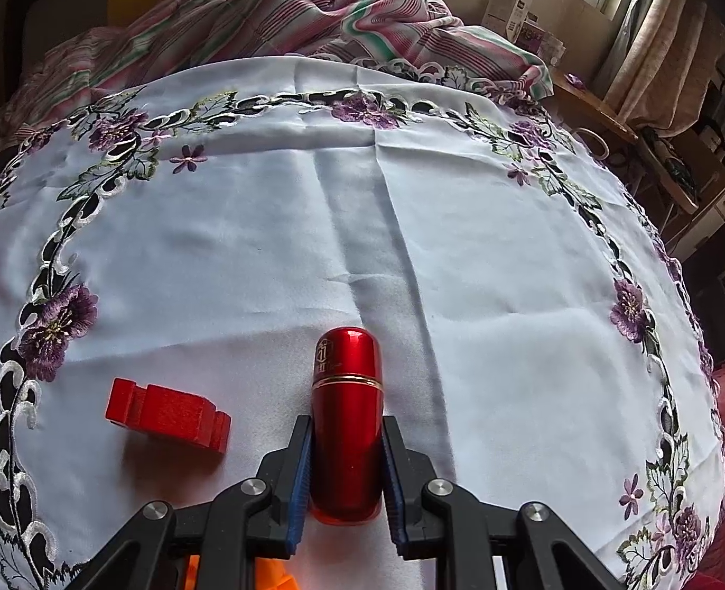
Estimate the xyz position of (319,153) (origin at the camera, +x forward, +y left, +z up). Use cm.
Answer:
(21.5, 2.9, 10.2)

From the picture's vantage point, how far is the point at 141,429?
83mm

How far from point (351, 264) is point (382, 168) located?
89mm

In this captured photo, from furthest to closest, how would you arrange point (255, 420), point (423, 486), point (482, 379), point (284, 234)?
point (284, 234) → point (482, 379) → point (255, 420) → point (423, 486)

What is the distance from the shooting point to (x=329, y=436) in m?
0.099

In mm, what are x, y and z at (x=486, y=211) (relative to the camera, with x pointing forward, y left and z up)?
(213, -87, 61)

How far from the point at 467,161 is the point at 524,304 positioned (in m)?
0.134

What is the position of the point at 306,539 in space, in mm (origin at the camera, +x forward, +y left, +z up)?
(95, 20, -91)

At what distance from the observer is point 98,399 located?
10.5cm

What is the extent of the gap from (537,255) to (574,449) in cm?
12.9

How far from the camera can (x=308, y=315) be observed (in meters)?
0.148

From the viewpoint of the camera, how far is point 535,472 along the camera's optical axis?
4.82 inches

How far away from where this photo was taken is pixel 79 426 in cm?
9.5

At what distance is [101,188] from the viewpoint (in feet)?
0.564

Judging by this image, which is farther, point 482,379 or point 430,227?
point 430,227

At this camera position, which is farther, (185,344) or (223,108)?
(223,108)

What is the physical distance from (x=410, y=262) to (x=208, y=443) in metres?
0.130

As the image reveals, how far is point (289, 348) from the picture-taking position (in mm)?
137

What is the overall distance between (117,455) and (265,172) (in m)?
0.183

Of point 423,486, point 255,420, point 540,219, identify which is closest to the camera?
point 423,486

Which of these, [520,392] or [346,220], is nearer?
[520,392]

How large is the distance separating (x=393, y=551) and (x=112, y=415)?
117 mm

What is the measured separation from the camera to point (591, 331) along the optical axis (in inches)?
7.00
